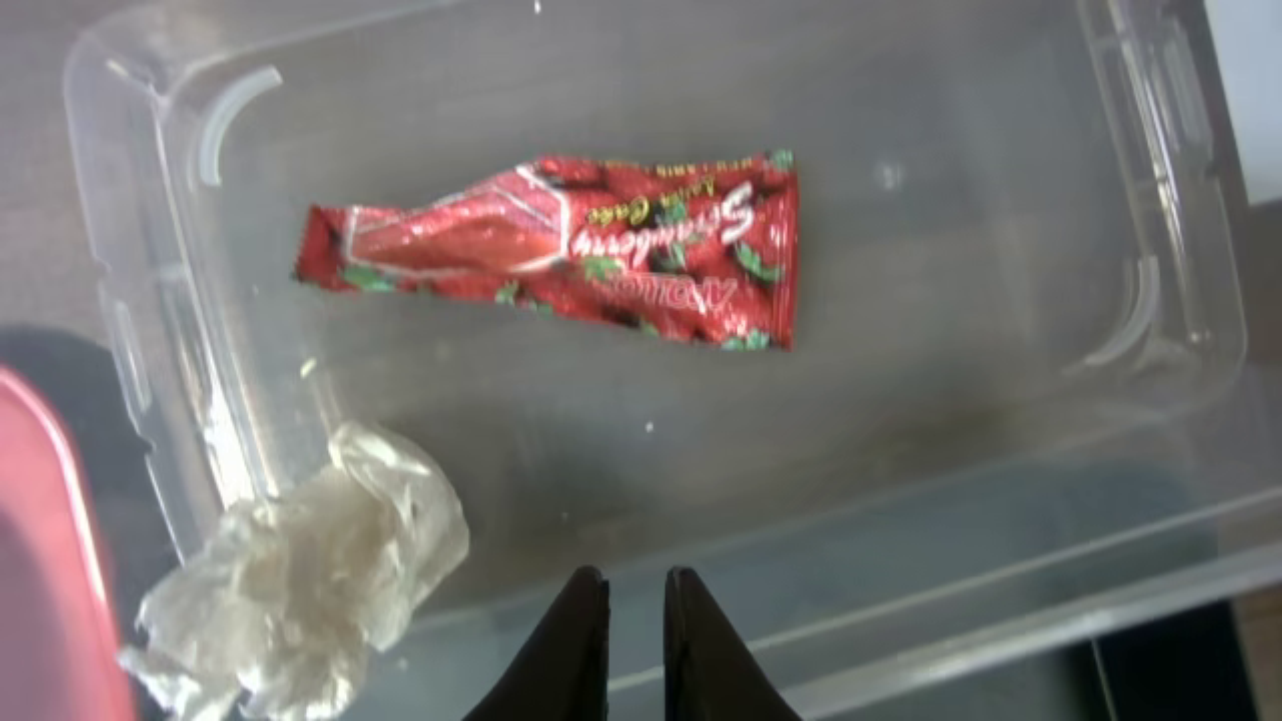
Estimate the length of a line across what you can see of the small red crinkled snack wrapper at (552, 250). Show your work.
True size ≈ 14.1 cm
Endpoints: (301, 250), (796, 250)
Apparent size = 796 − 301 = 495 px
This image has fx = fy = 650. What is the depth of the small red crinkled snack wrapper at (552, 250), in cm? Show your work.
Distance = focal length × true size ÷ apparent size = 650 × 14.1 ÷ 495 = 18.5 cm
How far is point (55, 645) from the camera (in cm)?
18.1
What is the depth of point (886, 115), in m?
0.200
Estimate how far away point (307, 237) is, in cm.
18.5
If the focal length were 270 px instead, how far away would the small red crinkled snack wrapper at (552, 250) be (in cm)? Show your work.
Distance = focal length × true size ÷ apparent size = 270 × 14.1 ÷ 495 = 7.7 cm
